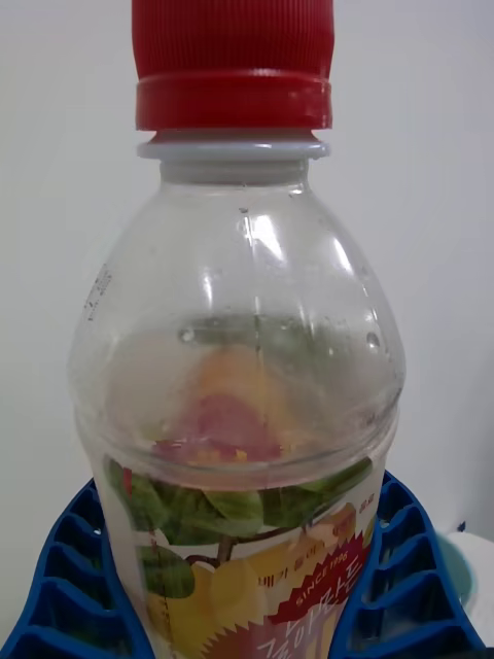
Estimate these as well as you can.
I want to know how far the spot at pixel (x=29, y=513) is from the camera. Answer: 311 mm
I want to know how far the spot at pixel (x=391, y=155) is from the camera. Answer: 530 mm
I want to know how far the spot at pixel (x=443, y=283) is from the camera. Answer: 638 mm
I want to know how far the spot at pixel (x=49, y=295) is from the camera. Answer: 316 mm
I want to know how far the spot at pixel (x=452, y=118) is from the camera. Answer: 577 mm
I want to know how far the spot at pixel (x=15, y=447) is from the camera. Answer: 303 mm
